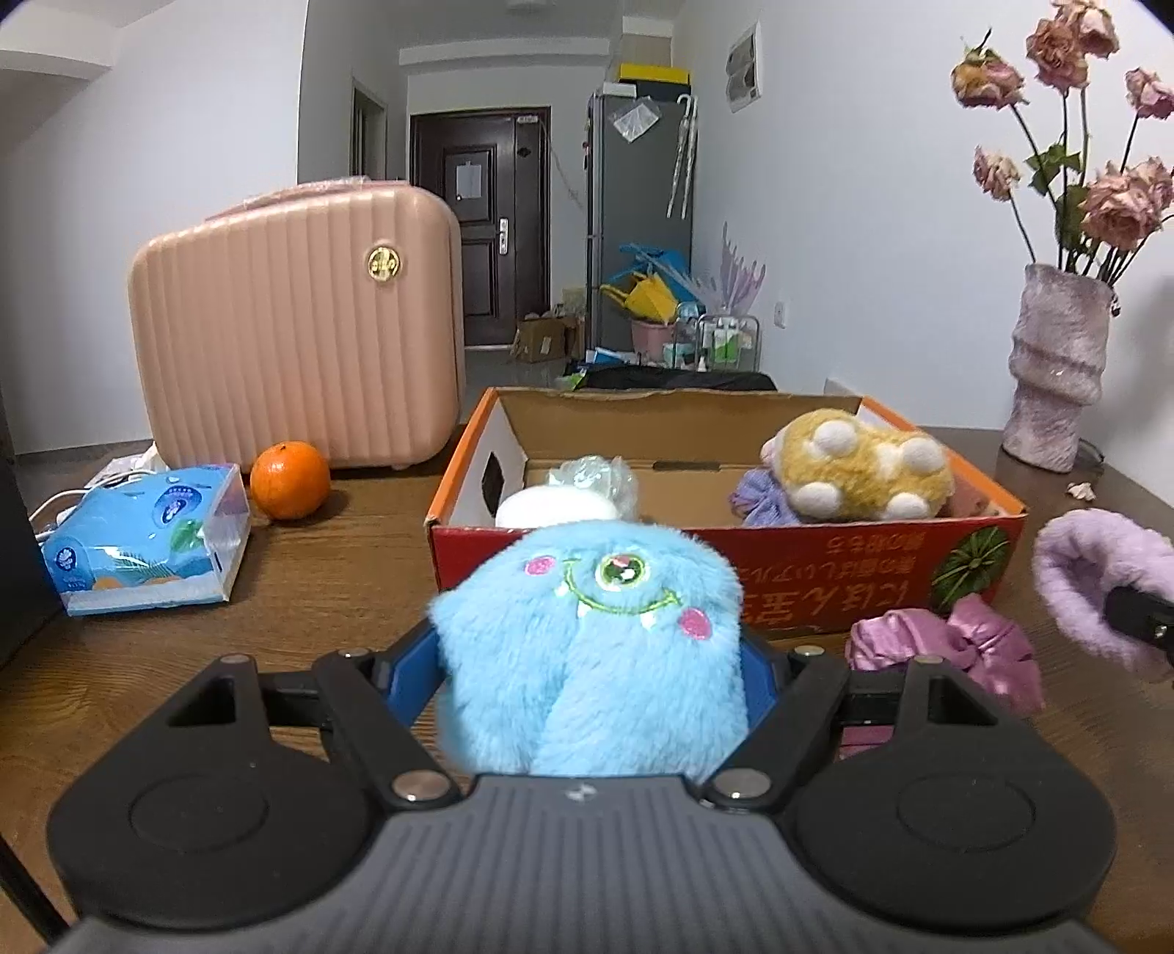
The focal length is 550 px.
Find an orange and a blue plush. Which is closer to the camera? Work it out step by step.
Orange: at (291, 475), depth ≈ 35.8 cm
Blue plush: at (588, 650), depth ≈ 11.6 cm
Compare the depths: 11.6 < 35.8
Closer: blue plush
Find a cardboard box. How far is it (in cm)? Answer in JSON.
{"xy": [817, 577], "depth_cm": 24.7}
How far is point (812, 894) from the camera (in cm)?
3.9
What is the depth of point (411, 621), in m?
0.281
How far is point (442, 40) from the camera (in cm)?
311.2
